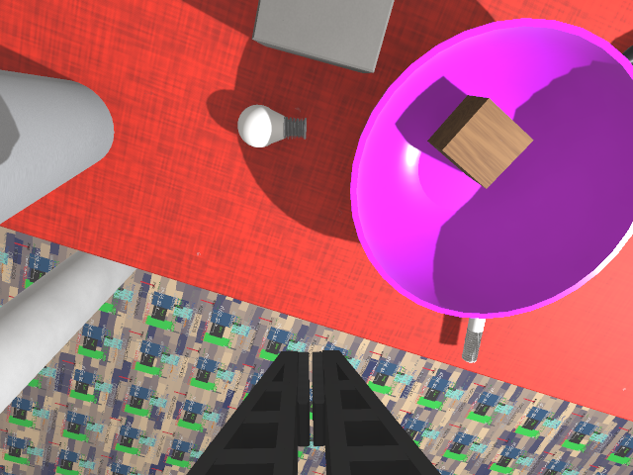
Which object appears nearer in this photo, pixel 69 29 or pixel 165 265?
pixel 69 29

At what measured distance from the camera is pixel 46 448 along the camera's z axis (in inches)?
53.56

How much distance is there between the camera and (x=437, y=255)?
25.0 cm

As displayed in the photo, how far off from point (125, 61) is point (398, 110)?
149mm

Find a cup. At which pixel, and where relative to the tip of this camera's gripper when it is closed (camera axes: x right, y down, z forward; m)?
(46, 136), offset (-0.109, -0.072, 0.078)

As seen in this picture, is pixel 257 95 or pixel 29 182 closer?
pixel 29 182

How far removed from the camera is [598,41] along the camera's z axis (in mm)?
175

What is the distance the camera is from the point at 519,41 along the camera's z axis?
19.2 cm

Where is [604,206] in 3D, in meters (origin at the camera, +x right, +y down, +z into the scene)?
(0.148, -0.016, 0.219)

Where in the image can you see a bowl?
(531, 203)

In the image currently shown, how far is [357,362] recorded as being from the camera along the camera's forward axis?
1.233 metres

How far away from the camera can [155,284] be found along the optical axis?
1.146 metres

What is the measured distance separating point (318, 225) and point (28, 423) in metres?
1.508

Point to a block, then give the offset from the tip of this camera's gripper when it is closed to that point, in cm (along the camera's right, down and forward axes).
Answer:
(480,140), offset (8.1, -7.8, 11.2)

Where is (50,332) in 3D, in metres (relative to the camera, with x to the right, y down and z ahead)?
(-0.332, 0.118, 0.530)

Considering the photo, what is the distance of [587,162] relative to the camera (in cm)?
22.4

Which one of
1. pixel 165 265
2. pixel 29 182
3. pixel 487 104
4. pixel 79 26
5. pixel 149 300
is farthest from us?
pixel 149 300

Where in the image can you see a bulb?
[268,126]

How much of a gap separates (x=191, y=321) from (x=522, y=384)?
1.020 meters

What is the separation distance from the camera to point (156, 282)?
3.752ft

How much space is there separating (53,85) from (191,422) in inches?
51.80
